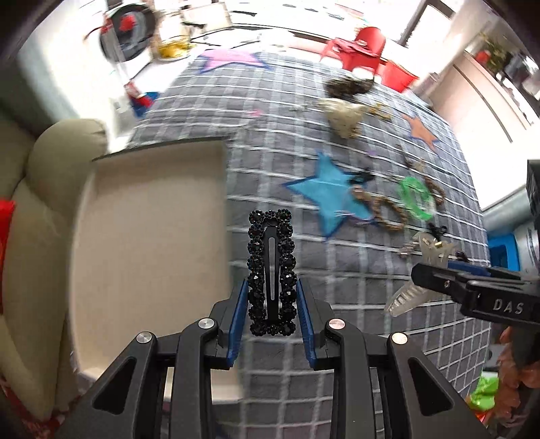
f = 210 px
The 3D distance between the beige tray at 151,252 and the black beaded hair clip at 272,319 comes to one hundred sixty-nine millimetres.
To fit around the black beaded hair clip at 272,319, the fingers should spread twenty-six millimetres.
The longest measurement of the black beaded hair clip at 272,319 is around seventy-eight millimetres.
Of the beige tray at 151,252 and the black beaded hair clip at 272,319, the more remote from the camera is the beige tray.
